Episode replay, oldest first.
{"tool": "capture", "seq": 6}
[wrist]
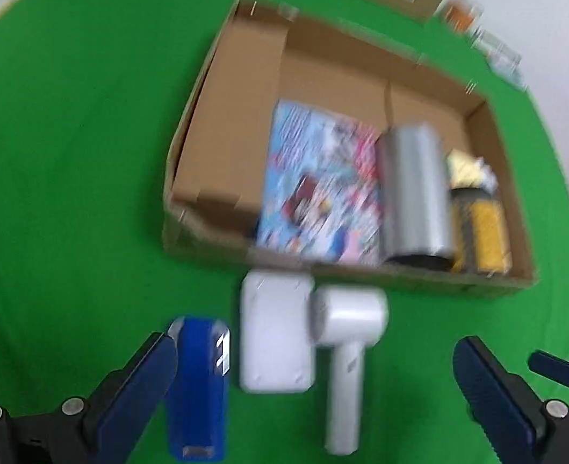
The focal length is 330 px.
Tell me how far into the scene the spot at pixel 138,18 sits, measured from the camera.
0.411 metres
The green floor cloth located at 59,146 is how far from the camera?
0.301 metres
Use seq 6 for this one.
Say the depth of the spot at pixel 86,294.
0.256 metres
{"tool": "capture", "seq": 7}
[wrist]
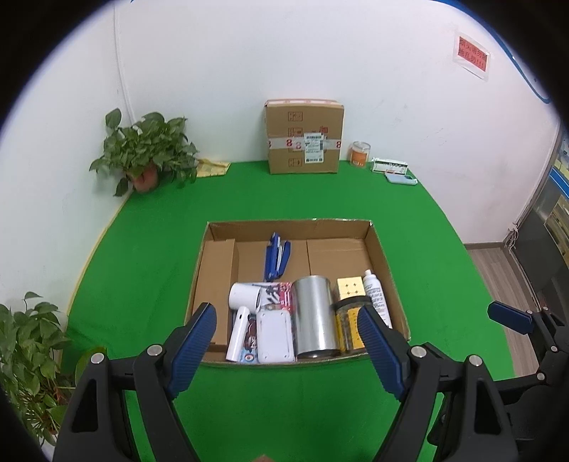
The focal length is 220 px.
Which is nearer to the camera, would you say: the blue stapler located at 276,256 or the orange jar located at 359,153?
the blue stapler
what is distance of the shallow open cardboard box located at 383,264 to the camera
0.470 metres
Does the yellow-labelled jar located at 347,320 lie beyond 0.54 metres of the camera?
no
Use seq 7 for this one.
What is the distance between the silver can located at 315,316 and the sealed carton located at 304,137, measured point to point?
0.625 metres
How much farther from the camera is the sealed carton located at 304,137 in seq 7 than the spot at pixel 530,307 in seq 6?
0.339 metres
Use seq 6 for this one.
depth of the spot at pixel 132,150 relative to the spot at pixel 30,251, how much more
0.071 metres
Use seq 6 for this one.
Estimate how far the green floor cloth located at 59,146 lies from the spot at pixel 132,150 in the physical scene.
0.093 metres
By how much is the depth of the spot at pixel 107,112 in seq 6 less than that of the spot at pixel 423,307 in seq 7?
0.119 metres
